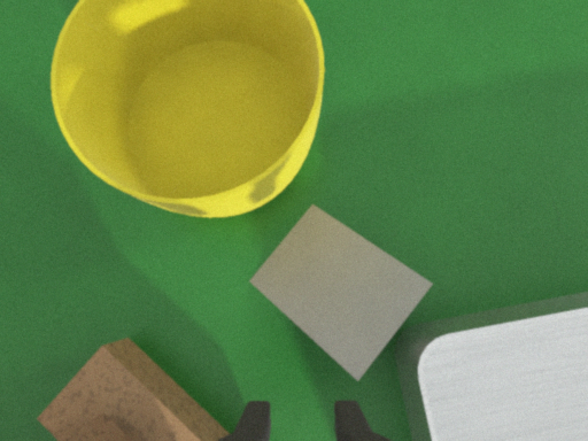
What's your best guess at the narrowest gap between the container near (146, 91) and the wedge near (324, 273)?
16 mm

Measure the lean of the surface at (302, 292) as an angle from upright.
62°

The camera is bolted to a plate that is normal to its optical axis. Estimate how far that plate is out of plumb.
81°

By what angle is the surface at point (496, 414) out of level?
0°

